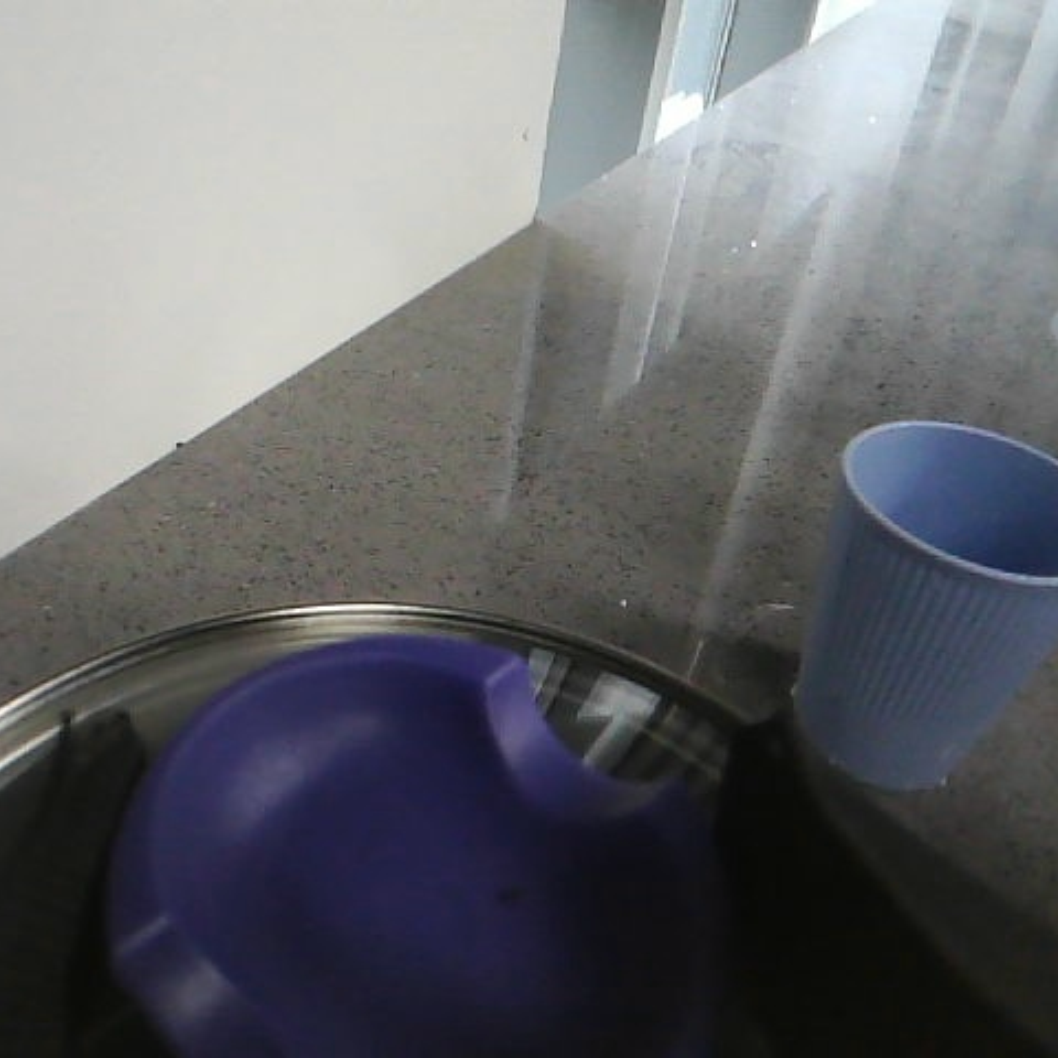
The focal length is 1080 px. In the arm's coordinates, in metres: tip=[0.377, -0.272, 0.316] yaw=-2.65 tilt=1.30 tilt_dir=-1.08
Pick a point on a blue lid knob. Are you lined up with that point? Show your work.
Blue lid knob: pixel (408, 858)
Going straight down, the gripper lands at: (436, 817)
Gap right in the image ≈ -0.004 m
Gap up in the image ≈ -0.005 m
Image right, in the arm's axes = (cos(yaw), sin(yaw)) = (cos(-2.65), sin(-2.65)) = (-0.882, -0.472)
Image up, in the arm's axes = (-sin(yaw), cos(yaw)) = (0.472, -0.882)
Move = gap right × image right + gap up × image up = -0.004 × (-0.882, -0.472) + (-0.005) × (0.472, -0.882) = (0.001, 0.006) m
New position = tip + move = (0.377, -0.272) + (0.001, 0.006) = (0.378, -0.266) m
Length of the move = √(0.001² + 0.006²) = 0.006 m
Lined up (within 0.02 m)? 0.006 < 0.02, so yes
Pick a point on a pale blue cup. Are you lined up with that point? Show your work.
Pale blue cup: pixel (962, 596)
Going straight down, the gripper lands at: (436, 817)
Gap right in the image ≈ 0.159 m
Gap up in the image ≈ 0.166 m
Image right, in the arm's axes = (cos(yaw), sin(yaw)) = (cos(-2.65), sin(-2.65)) = (-0.882, -0.472)
Image up, in the arm's axes = (-sin(yaw), cos(yaw)) = (0.472, -0.882)
Move = gap right × image right + gap up × image up = 0.159 × (-0.882, -0.472) + 0.166 × (0.472, -0.882) = (-0.062, -0.221) m
New position = tip + move = (0.377, -0.272) + (-0.062, -0.221) = (0.315, -0.493) m
Length of the move = √((-0.062)² + (-0.221)²) = 0.230 m
Lined up (within 0.02 m)? 0.230 ≥ 0.02, so no
